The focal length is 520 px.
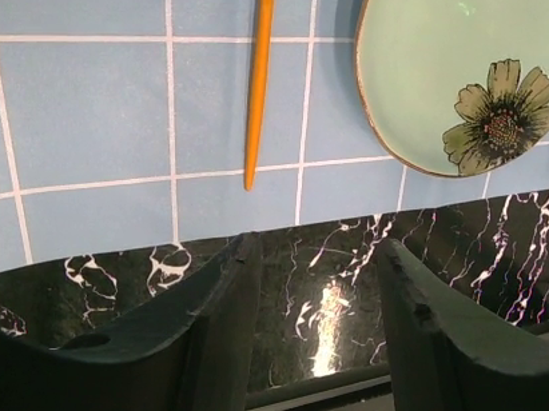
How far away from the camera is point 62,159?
29.4 centimetres

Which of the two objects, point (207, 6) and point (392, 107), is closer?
point (207, 6)

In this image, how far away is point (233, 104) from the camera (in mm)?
309

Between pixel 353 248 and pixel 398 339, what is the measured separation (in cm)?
29.3

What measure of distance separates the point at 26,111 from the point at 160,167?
2.98 inches

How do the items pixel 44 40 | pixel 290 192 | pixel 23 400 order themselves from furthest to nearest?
1. pixel 290 192
2. pixel 44 40
3. pixel 23 400

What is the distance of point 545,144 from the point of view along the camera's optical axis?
413mm

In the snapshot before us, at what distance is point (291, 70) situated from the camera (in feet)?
1.019

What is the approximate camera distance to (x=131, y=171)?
1.016 ft

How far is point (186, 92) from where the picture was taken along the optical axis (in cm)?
29.7

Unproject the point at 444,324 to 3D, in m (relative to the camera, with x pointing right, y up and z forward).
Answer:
(0.027, -0.019, 0.082)

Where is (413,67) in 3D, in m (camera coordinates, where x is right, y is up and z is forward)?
(0.090, 0.090, 0.327)

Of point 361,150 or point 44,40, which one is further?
point 361,150

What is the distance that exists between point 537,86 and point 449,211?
118 millimetres

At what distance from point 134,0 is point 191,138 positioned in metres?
0.082

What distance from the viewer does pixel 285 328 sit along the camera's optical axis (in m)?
0.413

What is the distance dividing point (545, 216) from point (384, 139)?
8.97 inches

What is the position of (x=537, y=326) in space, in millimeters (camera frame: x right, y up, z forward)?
(282, -130, 539)

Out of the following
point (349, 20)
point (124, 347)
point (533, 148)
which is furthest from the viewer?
point (533, 148)

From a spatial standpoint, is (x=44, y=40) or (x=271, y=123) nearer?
(x=44, y=40)

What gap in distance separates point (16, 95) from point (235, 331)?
22.2 centimetres

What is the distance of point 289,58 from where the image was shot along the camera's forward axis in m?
0.306

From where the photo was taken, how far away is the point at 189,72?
29.3 centimetres
